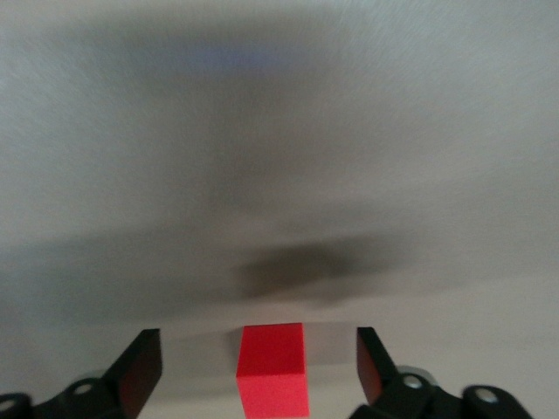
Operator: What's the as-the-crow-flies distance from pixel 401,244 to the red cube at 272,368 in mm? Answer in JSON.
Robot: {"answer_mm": 92}
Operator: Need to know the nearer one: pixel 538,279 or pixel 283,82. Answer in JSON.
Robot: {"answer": "pixel 283,82"}
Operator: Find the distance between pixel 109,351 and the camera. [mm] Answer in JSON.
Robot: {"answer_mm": 212}
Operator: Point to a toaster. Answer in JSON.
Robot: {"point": null}
